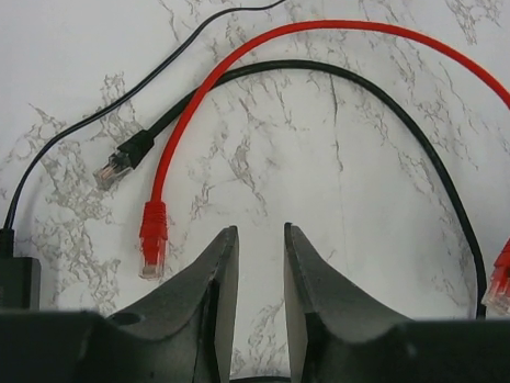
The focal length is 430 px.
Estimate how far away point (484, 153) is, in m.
0.356
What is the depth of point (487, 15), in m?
0.410
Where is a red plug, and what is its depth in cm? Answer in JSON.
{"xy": [154, 226], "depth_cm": 23.6}
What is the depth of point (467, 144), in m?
0.352
